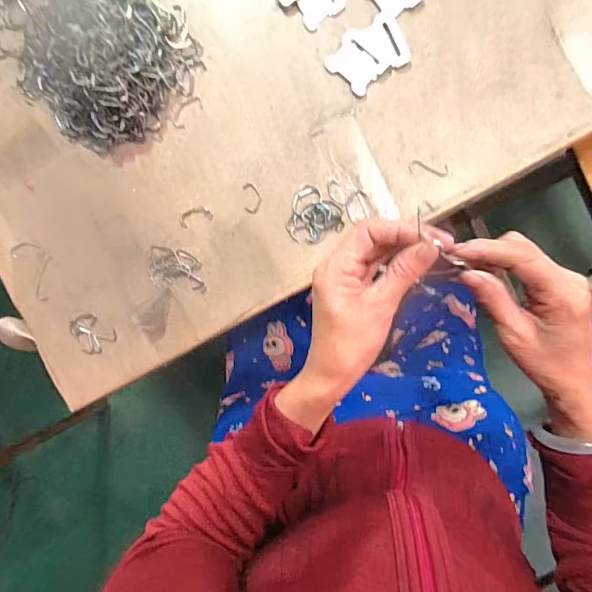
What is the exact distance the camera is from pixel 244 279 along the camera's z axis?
450mm

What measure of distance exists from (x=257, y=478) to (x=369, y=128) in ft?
1.124

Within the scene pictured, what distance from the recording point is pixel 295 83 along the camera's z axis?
0.439 metres

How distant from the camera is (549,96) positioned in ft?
1.353

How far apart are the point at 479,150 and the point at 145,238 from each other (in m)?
0.353

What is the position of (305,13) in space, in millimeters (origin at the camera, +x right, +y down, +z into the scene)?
(9, -286, 433)

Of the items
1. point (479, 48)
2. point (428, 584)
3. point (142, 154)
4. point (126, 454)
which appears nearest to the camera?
point (428, 584)

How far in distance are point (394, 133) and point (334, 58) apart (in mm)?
97

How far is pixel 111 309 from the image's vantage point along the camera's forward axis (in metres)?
0.467

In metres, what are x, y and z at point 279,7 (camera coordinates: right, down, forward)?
(-0.017, -0.293, 0.436)

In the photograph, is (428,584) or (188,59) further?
(188,59)

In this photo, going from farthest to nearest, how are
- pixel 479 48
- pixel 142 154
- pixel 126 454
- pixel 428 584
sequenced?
pixel 126 454, pixel 142 154, pixel 479 48, pixel 428 584

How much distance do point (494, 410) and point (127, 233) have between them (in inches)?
18.61

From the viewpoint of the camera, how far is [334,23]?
1.415 feet

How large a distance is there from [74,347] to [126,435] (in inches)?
37.24

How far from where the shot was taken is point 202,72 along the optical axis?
447 millimetres

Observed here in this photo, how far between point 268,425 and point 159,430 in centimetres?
107.9

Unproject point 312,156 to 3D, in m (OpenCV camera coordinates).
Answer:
(0.017, -0.143, 0.438)

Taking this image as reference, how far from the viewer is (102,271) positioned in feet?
1.534

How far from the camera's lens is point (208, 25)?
0.446 metres

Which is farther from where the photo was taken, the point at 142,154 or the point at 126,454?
the point at 126,454

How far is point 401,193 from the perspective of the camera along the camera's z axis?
43.2cm
